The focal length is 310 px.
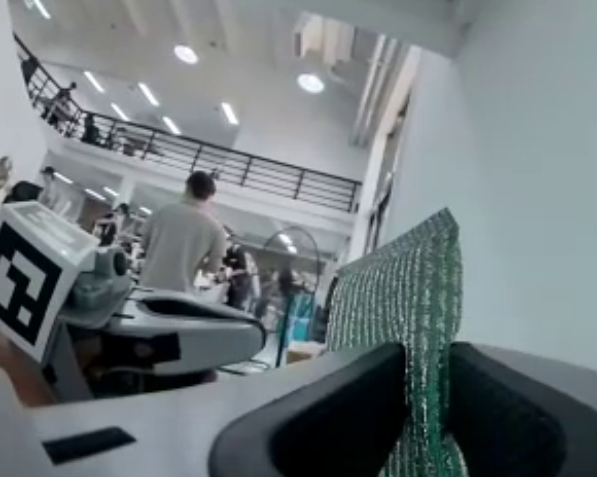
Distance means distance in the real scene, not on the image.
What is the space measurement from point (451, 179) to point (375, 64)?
13.689 feet

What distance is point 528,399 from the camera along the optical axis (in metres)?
0.059

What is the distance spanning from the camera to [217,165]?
657.4 centimetres

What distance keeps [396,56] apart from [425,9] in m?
3.233

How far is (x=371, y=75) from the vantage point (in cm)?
469.6

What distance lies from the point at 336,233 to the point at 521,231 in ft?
18.560

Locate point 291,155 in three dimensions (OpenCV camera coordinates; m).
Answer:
(-0.191, -1.617, 6.253)

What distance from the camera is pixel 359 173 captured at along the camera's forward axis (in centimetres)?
619.5

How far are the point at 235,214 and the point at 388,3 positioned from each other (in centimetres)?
561.8

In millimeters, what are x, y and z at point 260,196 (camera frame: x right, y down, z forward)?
(-761, -814, 6468)

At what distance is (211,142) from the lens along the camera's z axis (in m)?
6.513

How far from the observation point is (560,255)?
427 mm

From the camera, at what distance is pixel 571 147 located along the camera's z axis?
0.423 metres

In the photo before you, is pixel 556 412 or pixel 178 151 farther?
pixel 178 151

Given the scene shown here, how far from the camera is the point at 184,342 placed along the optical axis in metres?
0.208

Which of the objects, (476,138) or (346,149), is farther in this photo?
(346,149)

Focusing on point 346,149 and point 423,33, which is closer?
point 423,33

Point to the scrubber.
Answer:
(416, 315)
